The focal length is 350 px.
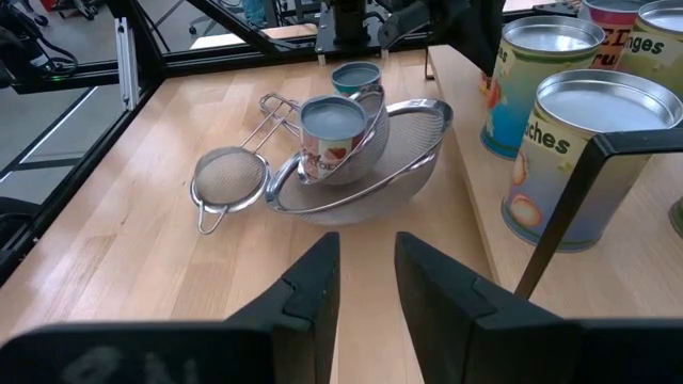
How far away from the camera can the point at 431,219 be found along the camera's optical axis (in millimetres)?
325

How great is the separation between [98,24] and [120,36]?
11.036ft

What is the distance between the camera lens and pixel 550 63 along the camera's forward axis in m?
0.237

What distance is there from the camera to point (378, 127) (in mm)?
307

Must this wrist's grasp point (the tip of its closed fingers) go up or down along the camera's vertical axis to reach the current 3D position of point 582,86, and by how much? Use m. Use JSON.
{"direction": "up", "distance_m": 0.082}

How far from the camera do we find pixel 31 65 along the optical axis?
62.4 centimetres

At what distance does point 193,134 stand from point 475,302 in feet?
1.598

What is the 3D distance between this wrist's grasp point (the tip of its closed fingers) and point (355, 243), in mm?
208

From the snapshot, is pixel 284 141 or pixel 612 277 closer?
pixel 612 277

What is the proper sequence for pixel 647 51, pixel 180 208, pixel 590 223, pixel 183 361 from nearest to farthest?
pixel 183 361 < pixel 590 223 < pixel 647 51 < pixel 180 208

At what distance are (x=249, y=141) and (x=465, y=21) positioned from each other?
286mm

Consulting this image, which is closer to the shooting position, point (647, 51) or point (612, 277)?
point (612, 277)

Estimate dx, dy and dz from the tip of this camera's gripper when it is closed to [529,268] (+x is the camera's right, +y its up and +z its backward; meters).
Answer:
(0.082, -0.019, -0.062)

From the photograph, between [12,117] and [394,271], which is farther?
[12,117]

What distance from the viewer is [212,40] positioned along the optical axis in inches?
26.67

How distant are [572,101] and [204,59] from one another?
1.967ft

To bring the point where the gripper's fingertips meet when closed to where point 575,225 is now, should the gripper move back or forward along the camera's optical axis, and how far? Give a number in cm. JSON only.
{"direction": "forward", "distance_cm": 10.5}

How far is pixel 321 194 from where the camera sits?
12.31 inches

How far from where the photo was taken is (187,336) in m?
0.034

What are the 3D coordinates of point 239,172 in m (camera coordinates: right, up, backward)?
(-0.104, 0.022, -0.352)

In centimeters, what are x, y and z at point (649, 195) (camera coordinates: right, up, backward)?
(23.4, -0.2, -26.2)

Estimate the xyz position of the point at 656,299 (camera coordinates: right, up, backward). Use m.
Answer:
(0.189, -0.064, -0.207)

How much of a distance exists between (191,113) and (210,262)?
0.297m

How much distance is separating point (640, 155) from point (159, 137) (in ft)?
1.720

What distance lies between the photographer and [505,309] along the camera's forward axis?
0.061 metres

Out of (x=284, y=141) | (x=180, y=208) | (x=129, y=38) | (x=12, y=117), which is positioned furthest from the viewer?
(x=12, y=117)

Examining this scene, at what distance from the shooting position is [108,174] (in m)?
0.439
